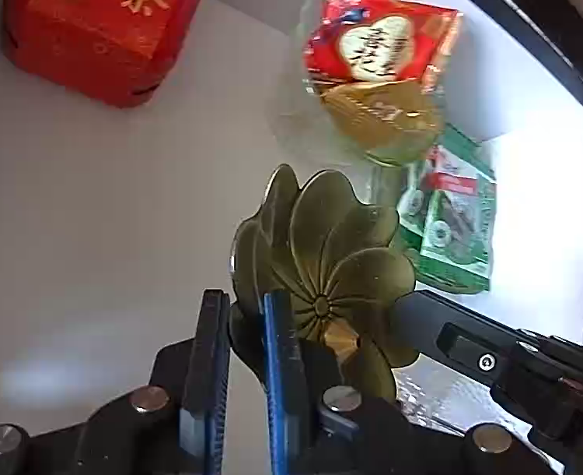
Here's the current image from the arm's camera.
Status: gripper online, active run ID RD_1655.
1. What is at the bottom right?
It is a black part of the gripper with metal screws.
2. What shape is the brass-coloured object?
It is shaped like a flower with rounded petals.
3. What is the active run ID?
The active run ID is RD_1655.
4. How far away does the point at (495, 139) sit from the point where this was shot?
About 33.5 cm
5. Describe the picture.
A robot gripper is at a brass-coloured flower-shaped object on a pale surface, with a red object and clear containers holding colourful packets nearby.
